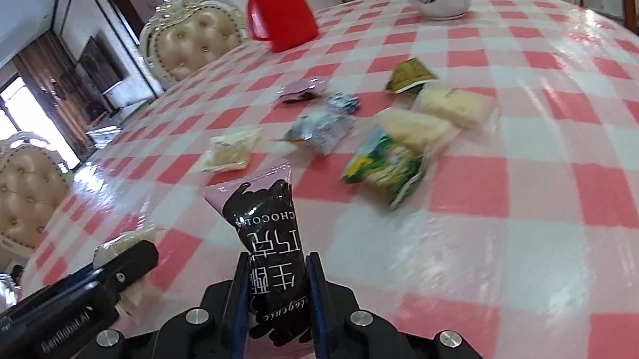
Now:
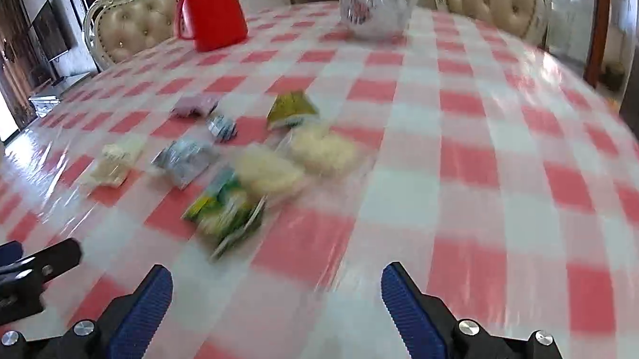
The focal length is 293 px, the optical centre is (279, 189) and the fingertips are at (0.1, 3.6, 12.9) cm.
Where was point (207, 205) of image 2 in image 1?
[366, 165]
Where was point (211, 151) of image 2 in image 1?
[346, 120]
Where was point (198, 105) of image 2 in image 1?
[308, 88]
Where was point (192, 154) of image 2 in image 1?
[329, 124]
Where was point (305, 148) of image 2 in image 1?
[439, 105]
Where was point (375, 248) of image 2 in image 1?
[532, 180]
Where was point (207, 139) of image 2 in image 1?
[335, 113]
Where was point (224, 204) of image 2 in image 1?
[385, 160]
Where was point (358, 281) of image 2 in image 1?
[533, 210]
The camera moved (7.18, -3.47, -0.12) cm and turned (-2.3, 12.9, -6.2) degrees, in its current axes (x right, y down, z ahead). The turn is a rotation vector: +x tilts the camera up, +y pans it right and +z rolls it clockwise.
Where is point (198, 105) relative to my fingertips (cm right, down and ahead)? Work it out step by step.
Same point in image 1: (308, 88)
Lens distortion: too large to triangulate
Depth ≈ 33.6 cm
Right of the camera ≈ -9.8 cm
Down from the camera ≈ -10.2 cm
Offset = (right, down, depth) - fingertips = (-9.8, -10.2, 33.6) - (0.1, 3.6, 12.9) = (-9.9, -13.8, 20.7) cm
Is that point where the fingertips would close? no
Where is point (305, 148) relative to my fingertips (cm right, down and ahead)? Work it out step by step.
Same point in image 1: (439, 105)
Lens distortion: too large to triangulate
Depth ≈ 23.5 cm
Right of the camera = (x - centre x) × depth / focal length = (305 - 279) × 23.5 / 293 = 2.1 cm
Down from the camera = (y - centre y) × depth / focal length = (148 - 189) × 23.5 / 293 = -3.3 cm
Offset = (right, down, depth) - fingertips = (2.1, -3.3, 23.5) - (0.1, 3.6, 12.9) = (2.0, -6.9, 10.6) cm
Is that point where the fingertips would close? no
